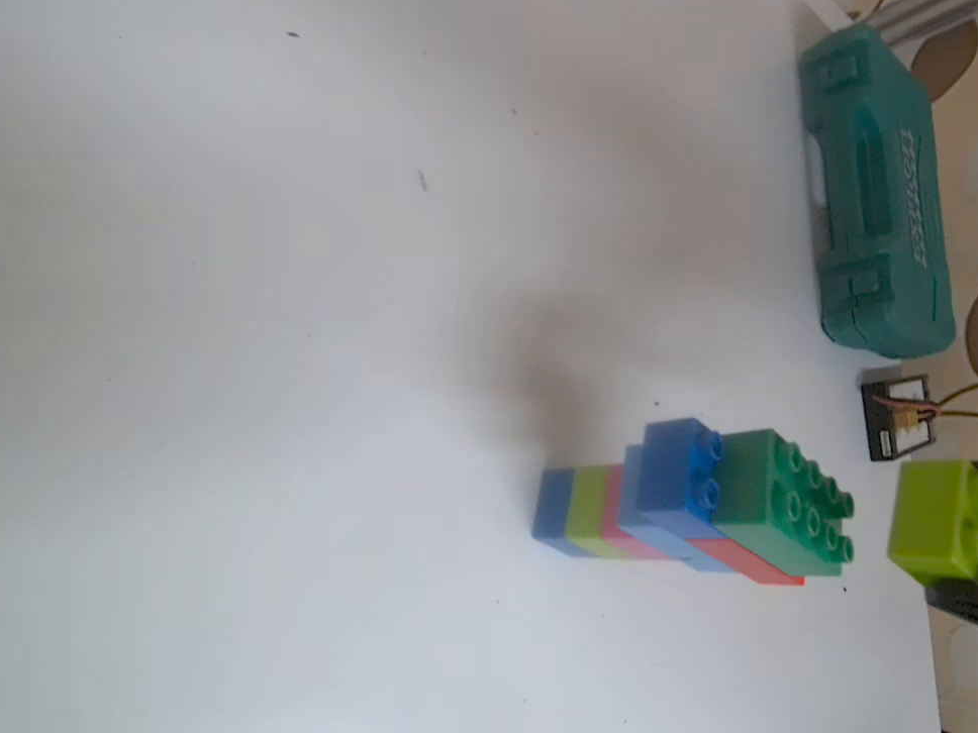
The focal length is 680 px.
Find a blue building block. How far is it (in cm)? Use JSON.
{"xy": [556, 486], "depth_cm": 30.9}
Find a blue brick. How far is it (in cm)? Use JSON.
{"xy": [677, 448], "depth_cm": 24.1}
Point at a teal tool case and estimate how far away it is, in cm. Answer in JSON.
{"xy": [866, 103], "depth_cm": 54.3}
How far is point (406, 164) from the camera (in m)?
0.281
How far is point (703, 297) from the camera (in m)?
0.435
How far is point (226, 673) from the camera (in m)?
0.212
